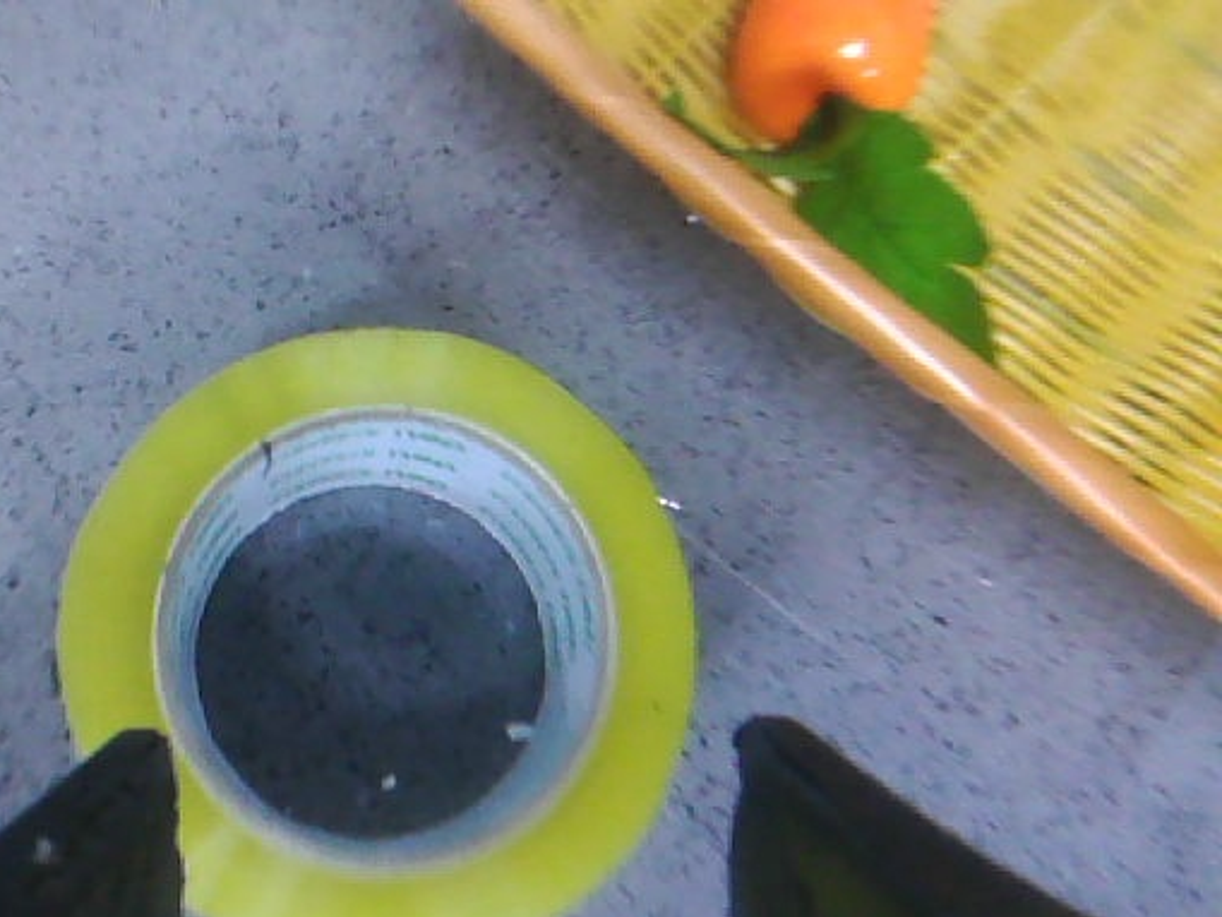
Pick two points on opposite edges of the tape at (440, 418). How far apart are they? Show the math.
Actual size ~ 11.1 cm
Opposite edges: (205, 385), (567, 905)
Size in the image = sqrt((567 - 205)**2 + (905 - 385)**2) = 634 px
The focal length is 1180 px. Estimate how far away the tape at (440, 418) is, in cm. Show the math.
Depth = focal length * actual size / size in the image = 1180 * 11.1 / 634 = 20.7 cm
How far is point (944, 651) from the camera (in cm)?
26.9
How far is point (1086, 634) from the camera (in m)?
0.274
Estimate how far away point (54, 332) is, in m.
0.260
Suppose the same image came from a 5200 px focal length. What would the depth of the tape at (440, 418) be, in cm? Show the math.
Depth = focal length * actual size / size in the image = 5200 * 11.1 / 634 = 91.0 cm
